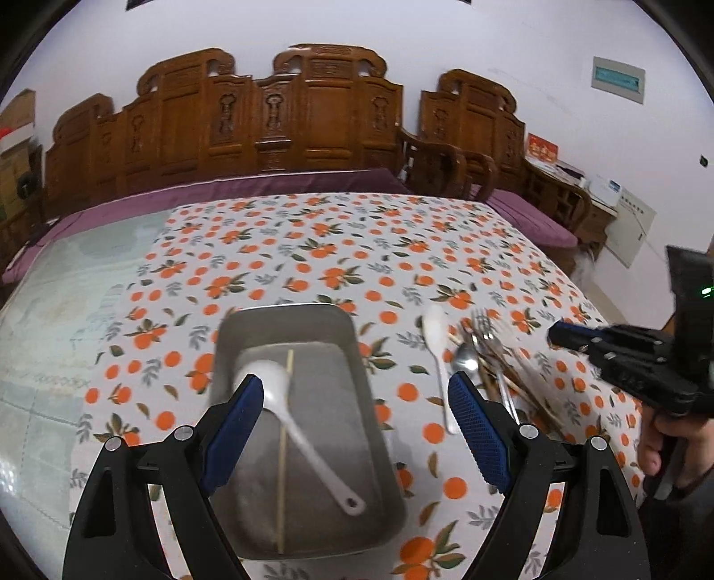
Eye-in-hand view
What depth would a depth sensor at the camera report for the spot at pixel (267, 159)?
1: 602 millimeters
2: 344 millimeters
3: 196 millimeters
4: 1055 millimeters
Answer: 4: 1055 millimeters
Guess how far the spot at pixel (386, 343) is from the lens.
1: 648 millimeters
2: 299 millimeters
Answer: 2: 299 millimeters
Estimate the distance that separates the spot at pixel (279, 280) and the spot at pixel (422, 519).
1: 320 millimeters
2: 223 millimeters
Answer: 1: 320 millimeters
Please tell me whether the spot at pixel (422, 519) or the spot at pixel (331, 115) is farther from the camera.
1: the spot at pixel (331, 115)
2: the spot at pixel (422, 519)
Answer: 1: the spot at pixel (331, 115)
